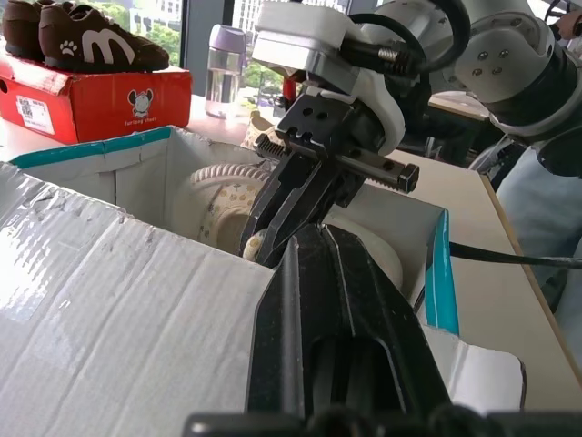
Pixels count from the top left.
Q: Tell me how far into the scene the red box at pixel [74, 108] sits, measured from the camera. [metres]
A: 0.412 metres.
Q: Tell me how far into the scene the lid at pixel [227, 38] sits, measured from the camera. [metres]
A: 0.647 metres.
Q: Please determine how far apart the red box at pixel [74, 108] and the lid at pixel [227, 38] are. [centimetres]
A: 33.8 centimetres.
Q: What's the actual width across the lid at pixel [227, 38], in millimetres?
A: 42 millimetres.
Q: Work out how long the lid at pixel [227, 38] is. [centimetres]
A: 6.4 centimetres.
